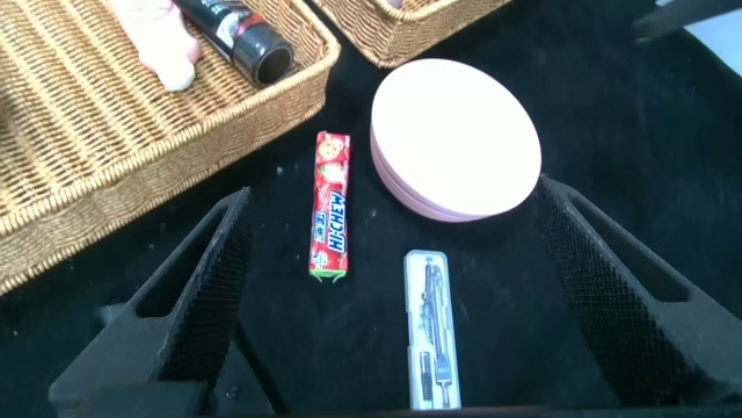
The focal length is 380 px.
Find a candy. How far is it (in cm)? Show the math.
Location: (328, 203)
Opposite edges: (314, 205), (345, 206)
Size in the image = sqrt((345 - 314)^2 + (206 - 205)^2) = 31 px
Real size: about 2.5 cm
Depth = focal length * real size / size in the image = 380 * 2.5 / 31 = 30.6 cm
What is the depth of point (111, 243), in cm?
27.1
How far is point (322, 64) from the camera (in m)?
0.302
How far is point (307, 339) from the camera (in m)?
0.274
